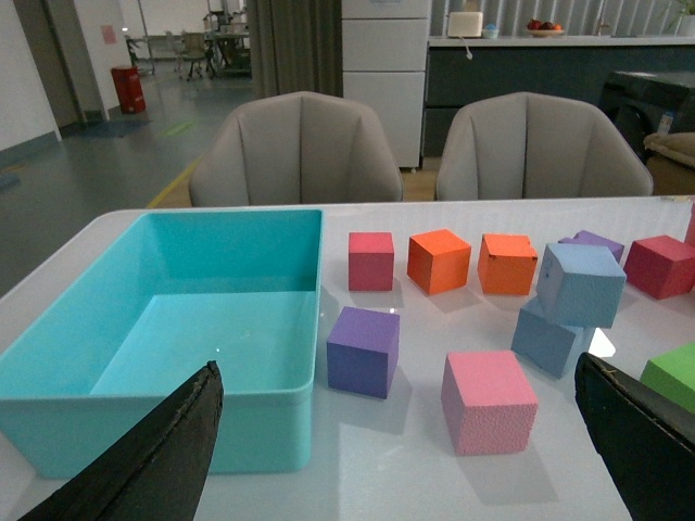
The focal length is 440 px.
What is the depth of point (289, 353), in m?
0.478
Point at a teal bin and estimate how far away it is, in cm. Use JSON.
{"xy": [193, 288], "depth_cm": 58.9}
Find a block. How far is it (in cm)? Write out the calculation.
Position in the image: (489, 396)
Edge pixels: (488, 352), (490, 453)
Apparent size = √((490 − 488)² + (453 − 352)²) = 101 px
True size ≈ 8.3 cm
Depth = focal length × true size / apparent size = 440 × 8.3 / 101 = 36.2 cm
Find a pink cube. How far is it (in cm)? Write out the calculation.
Position in the image: (370, 249)
Edge pixels: (371, 232), (371, 290)
Apparent size = 290 − 232 = 58 px
True size ≈ 7.7 cm
Depth = focal length × true size / apparent size = 440 × 7.7 / 58 = 58.4 cm
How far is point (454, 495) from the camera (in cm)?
33.6
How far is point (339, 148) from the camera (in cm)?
101.1
